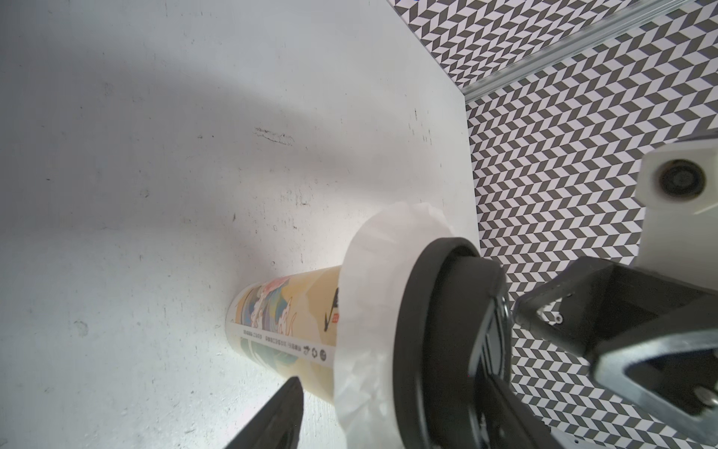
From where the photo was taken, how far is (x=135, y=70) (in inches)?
6.71

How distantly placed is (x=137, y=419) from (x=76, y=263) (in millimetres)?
94

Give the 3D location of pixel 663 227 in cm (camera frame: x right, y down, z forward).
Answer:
(17.8, -0.4, 15.3)

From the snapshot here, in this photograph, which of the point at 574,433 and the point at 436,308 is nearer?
the point at 436,308

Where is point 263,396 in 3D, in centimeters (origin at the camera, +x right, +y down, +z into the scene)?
(-9.2, 13.1, 21.5)

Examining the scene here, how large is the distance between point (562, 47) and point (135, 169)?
85.5cm

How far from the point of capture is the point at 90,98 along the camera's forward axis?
0.501 ft

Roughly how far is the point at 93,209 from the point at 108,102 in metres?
0.064

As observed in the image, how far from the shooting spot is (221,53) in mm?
216

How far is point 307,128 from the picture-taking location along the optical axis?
0.283m

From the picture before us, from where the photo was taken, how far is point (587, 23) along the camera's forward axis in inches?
22.10

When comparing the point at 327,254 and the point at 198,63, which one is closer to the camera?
the point at 198,63

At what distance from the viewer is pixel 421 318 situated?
0.083 metres

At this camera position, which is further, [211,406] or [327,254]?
[327,254]

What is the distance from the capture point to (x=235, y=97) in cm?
22.3

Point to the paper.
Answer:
[373, 271]

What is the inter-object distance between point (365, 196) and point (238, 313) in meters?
0.218

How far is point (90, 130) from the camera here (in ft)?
0.496
